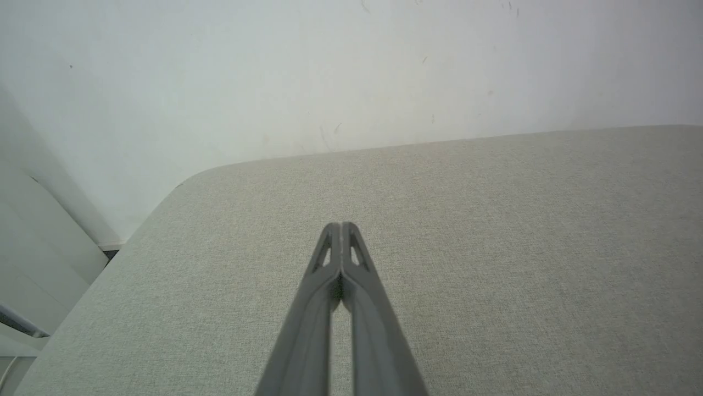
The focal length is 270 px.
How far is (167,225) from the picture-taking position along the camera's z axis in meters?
0.391

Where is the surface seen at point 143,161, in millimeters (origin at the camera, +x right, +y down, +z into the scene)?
(-539, -83, 701)

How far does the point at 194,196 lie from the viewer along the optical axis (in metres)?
0.449

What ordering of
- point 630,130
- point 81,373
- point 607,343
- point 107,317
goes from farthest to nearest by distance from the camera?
point 630,130 → point 107,317 → point 81,373 → point 607,343

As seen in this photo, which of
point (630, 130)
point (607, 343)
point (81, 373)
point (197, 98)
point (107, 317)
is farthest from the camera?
point (197, 98)

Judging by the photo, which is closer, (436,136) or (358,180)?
(358,180)

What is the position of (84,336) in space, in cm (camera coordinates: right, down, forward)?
(-26.6, 14.5, 25.9)

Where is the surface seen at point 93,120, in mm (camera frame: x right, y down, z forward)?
(-613, -174, 628)

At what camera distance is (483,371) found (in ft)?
0.630

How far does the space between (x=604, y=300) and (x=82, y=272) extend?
1128 mm

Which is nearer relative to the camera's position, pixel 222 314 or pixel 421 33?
pixel 222 314

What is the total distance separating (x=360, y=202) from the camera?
1.137 ft

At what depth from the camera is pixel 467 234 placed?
27.8 cm

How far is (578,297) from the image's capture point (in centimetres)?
21.7

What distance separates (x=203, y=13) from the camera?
50.4 cm

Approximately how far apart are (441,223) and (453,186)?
75 mm

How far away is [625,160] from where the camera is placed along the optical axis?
367mm

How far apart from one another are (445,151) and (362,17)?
305 millimetres

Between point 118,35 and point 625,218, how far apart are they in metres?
0.867

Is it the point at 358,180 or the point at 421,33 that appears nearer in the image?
the point at 358,180

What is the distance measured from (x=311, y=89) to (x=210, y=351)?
516 mm

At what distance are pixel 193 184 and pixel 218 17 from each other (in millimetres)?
325

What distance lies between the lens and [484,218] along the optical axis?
29.3 centimetres
